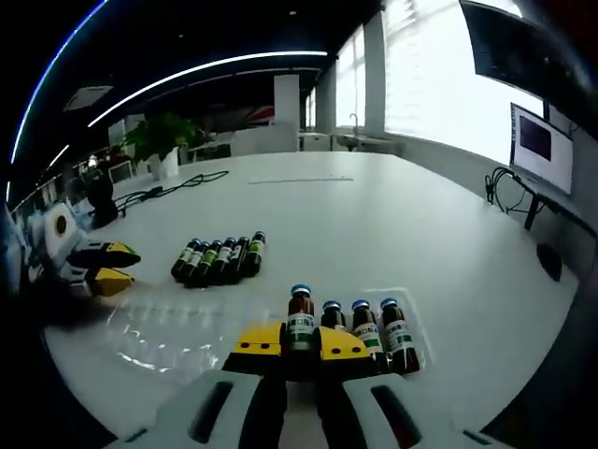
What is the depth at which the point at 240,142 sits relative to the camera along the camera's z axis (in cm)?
129.5

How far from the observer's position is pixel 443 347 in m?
0.116

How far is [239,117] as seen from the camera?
4.878m

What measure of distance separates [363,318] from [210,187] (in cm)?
52.9

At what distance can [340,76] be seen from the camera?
3.153 metres

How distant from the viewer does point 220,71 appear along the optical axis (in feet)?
10.948

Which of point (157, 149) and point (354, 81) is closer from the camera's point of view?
point (157, 149)

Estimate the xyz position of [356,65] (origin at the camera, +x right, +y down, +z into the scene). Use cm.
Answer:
(81.5, -276.4, 236.9)

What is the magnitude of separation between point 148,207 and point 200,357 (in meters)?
0.496

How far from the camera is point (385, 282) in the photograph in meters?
0.195

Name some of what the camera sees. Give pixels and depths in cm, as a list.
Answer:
- bottle (300, 323): 10.2 cm
- table (374, 224): 30.5 cm

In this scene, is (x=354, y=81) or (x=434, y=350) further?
(x=354, y=81)

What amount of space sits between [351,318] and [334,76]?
4810mm

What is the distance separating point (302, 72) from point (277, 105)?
1.220 metres

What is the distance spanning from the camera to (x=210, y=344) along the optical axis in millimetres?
130

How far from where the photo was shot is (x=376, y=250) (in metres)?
0.246

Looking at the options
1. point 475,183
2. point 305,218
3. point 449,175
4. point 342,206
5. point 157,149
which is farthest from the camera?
point 449,175

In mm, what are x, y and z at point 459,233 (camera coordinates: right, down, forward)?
(270, 5, 277)
